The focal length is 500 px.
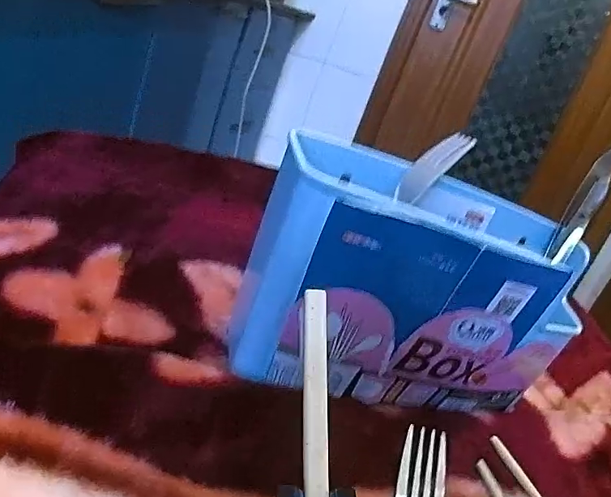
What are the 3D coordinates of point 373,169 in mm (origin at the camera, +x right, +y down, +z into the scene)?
(34, -41, 256)

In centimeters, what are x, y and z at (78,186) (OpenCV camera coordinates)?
(-17.9, -5.7, 37.1)

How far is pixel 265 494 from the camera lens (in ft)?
0.589

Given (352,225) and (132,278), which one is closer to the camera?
(352,225)

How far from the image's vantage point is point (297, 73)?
1.578 m

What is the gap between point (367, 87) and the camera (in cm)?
153.3

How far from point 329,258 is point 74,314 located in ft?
0.494

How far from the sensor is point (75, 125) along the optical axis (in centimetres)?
74.9

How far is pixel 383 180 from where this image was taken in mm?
259

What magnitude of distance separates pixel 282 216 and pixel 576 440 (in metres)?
0.240

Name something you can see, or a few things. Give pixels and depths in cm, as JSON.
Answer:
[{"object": "blue utensil box", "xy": [413, 296], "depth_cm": 21.3}, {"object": "white chopstick", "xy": [316, 385], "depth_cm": 13.4}, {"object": "wooden door", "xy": [559, 20], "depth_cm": 126.4}]

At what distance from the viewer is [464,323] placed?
0.737 ft

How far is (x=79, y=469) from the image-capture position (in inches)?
6.40

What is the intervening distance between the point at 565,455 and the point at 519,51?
1.388m

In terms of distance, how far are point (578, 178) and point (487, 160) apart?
0.980 feet

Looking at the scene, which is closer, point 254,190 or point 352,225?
point 352,225

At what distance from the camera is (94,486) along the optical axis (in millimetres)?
158

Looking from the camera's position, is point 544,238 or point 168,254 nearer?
point 544,238
